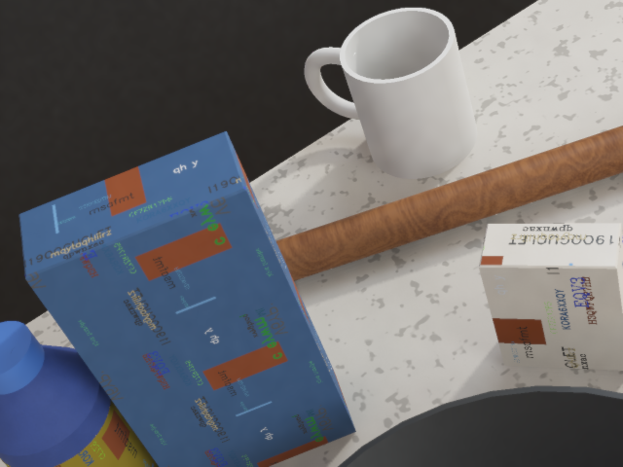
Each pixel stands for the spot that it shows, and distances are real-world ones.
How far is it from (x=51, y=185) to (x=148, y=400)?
1.627 ft

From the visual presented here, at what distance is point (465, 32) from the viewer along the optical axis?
1110mm

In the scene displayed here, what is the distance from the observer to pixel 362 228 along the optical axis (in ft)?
2.022

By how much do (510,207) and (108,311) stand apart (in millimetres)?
255

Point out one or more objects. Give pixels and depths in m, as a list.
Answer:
- mug (408,108): 0.625 m

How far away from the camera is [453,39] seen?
62.3 cm

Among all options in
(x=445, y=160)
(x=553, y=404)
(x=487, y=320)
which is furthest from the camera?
(x=445, y=160)

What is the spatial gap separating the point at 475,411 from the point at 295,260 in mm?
160

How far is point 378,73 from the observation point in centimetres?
68.0

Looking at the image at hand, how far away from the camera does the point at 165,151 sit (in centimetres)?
100.0

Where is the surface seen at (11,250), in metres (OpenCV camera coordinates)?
(-0.262, 0.015, 0.973)

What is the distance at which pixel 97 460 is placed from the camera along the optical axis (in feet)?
1.663

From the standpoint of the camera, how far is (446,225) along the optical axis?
0.616 metres

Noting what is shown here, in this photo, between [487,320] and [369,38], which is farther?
[369,38]

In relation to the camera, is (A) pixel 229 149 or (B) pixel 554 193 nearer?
(A) pixel 229 149

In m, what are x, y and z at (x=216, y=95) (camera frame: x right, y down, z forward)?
(-0.085, -0.123, 0.996)

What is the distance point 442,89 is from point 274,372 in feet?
0.675

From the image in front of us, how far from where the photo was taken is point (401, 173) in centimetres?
66.6
